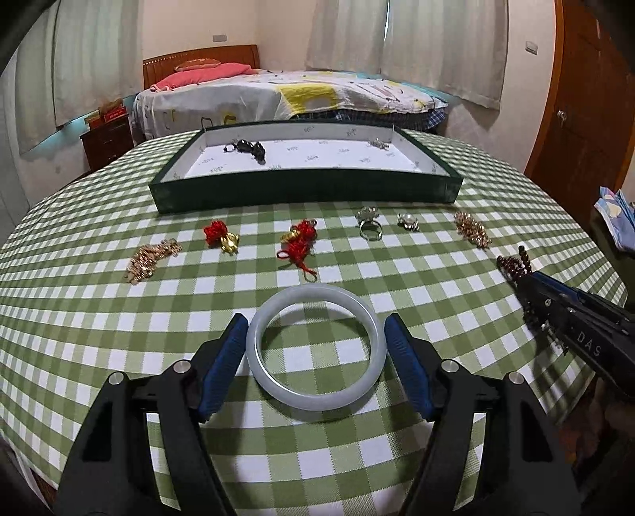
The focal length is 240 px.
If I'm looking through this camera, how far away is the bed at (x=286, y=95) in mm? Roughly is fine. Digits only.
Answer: 528
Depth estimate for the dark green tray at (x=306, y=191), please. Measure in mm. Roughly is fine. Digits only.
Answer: 221
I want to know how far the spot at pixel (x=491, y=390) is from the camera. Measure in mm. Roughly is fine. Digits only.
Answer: 62
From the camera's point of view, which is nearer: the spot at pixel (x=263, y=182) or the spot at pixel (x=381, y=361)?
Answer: spot at pixel (x=381, y=361)
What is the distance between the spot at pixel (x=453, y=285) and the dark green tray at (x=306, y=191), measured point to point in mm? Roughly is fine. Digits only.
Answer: 151
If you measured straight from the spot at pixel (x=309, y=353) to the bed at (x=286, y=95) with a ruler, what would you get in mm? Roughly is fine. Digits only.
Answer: 620
